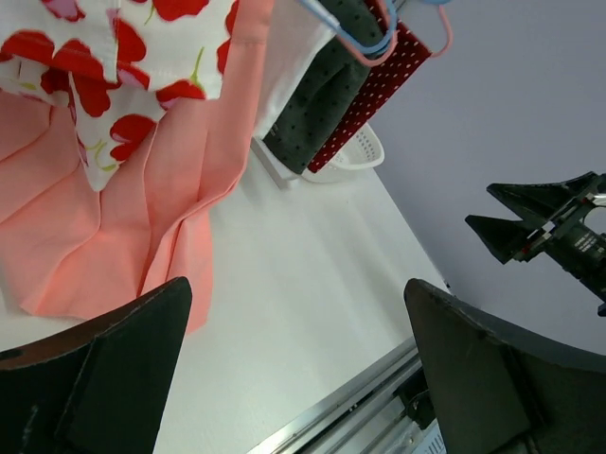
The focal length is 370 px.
- Lateral shift needed to align the end effector with the red dotted garment at pixel x=385, y=78?
(A) right 10.1 cm
(B) left 10.1 cm
- (A)
- How far does the TCP still need to travel forward to reach the level of the red dotted garment at pixel x=385, y=78?
(A) 77.5 cm
(B) 35.9 cm
- (B)
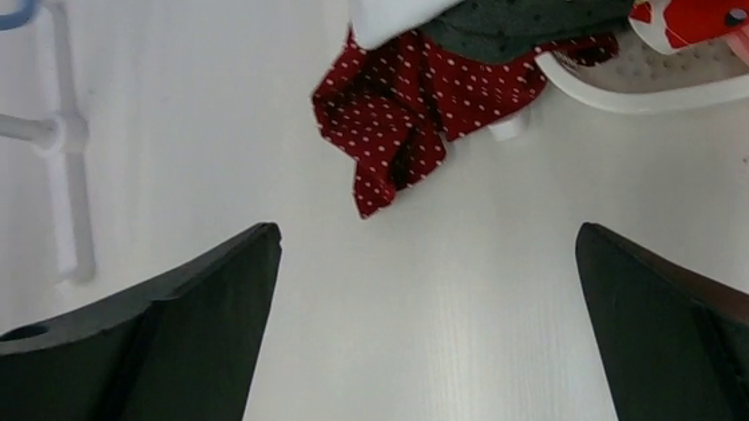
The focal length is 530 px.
- Lateral shift needed to align the end effector with the red dotted garment at pixel x=388, y=102?
(A) right 3.2 cm
(B) left 3.2 cm
- (B)
- How far does the TCP still need to travel forward to reach the level of the red dotted garment at pixel x=388, y=102?
(A) 44.0 cm
(B) 21.9 cm
(C) 62.3 cm
(D) 31.1 cm
- (B)
